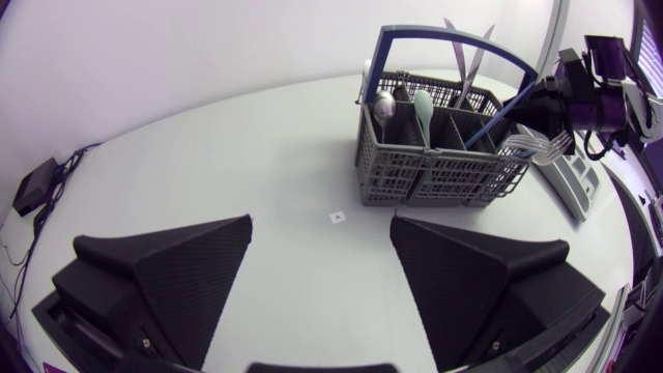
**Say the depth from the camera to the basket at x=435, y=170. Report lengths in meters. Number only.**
0.244

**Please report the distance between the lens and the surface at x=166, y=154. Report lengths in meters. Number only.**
0.374

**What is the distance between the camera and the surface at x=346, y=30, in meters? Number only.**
0.506

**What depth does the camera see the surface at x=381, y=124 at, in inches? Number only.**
11.0

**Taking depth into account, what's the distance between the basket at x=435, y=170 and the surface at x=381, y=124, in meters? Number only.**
0.086

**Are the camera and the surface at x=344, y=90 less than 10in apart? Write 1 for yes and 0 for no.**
0

